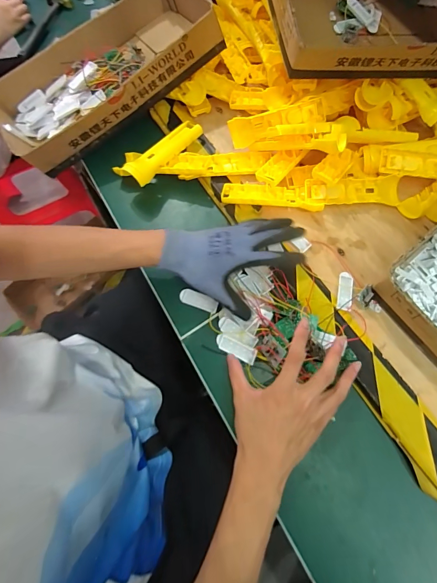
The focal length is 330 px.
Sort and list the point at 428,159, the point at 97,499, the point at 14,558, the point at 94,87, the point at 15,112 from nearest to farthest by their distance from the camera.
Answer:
1. the point at 14,558
2. the point at 97,499
3. the point at 428,159
4. the point at 94,87
5. the point at 15,112

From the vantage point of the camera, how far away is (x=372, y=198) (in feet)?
1.610

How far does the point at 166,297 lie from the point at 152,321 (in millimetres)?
199

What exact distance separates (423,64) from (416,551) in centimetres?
63.1

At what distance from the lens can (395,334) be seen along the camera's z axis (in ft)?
1.441

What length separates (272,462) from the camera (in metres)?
0.384

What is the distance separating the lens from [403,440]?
16.18 inches

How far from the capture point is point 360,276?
1.527 feet

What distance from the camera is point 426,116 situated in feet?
1.455

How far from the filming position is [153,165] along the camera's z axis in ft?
1.693

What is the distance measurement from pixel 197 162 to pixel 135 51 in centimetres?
28.0

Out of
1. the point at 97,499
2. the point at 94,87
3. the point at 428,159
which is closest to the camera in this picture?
the point at 97,499

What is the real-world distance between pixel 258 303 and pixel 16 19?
87.9 centimetres

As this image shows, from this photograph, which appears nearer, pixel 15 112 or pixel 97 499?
pixel 97 499

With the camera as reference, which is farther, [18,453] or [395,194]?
[395,194]

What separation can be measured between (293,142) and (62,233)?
0.354 metres

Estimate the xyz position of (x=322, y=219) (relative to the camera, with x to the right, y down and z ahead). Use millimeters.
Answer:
(172, -127, 500)

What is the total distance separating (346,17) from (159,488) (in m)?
0.796

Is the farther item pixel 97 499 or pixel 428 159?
pixel 428 159

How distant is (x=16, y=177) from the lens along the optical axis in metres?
1.437

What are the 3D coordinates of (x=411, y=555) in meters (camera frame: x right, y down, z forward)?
(0.208, 0.262, 0.397)

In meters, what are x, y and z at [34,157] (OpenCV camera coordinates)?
(-0.296, -0.230, 0.524)

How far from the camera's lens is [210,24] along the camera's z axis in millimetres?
474
